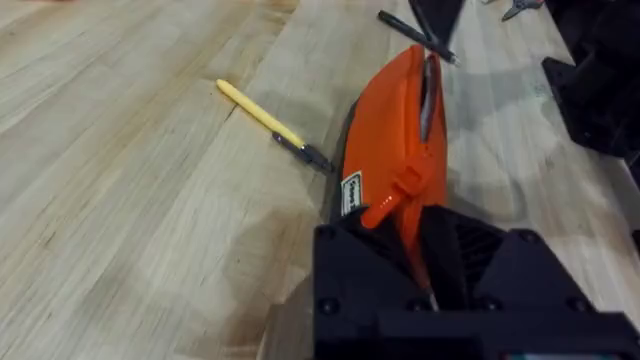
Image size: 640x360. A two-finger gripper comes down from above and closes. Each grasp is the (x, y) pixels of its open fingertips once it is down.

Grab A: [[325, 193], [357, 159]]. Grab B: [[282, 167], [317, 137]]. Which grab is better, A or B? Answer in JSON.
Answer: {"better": "B", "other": "misses"}

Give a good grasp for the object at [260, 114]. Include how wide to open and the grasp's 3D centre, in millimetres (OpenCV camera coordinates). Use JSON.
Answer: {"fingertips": [[244, 134], [287, 112]], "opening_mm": 54, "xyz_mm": [-47, -56, 337]}

